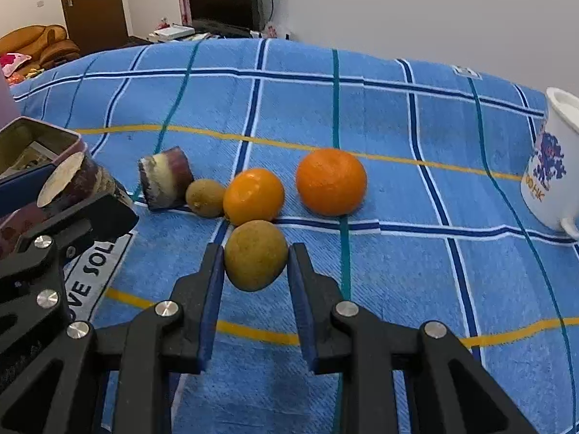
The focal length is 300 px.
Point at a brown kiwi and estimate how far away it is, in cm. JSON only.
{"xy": [256, 254], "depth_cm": 10.9}
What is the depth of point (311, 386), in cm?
10.9
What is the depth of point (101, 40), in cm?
354.6
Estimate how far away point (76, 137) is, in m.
0.205
